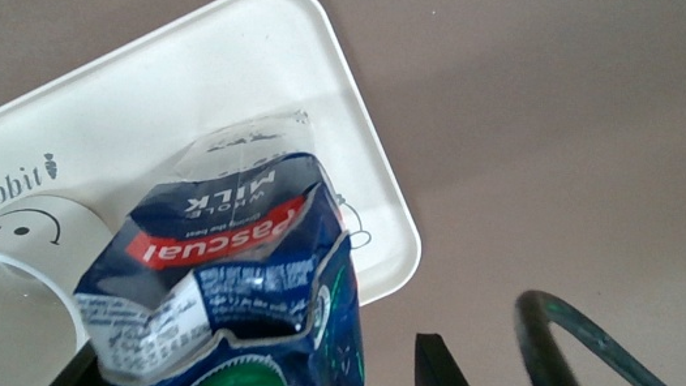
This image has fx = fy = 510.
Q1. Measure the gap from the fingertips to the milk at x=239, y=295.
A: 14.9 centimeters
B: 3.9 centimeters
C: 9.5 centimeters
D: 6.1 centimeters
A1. D

